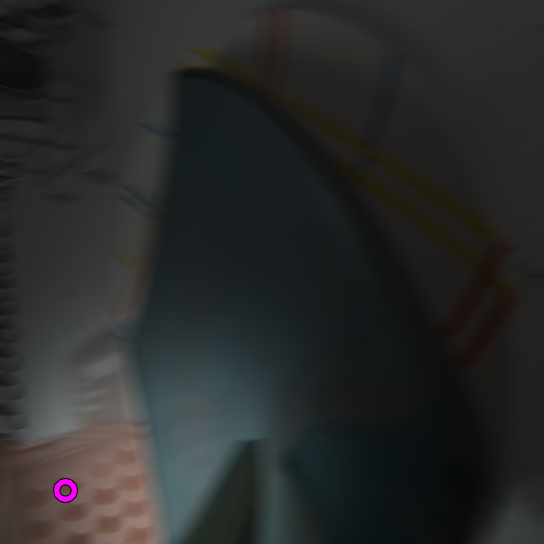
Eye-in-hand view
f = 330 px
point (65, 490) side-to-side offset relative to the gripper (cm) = left 12.7
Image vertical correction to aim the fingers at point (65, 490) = down
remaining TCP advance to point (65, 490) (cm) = 4.9
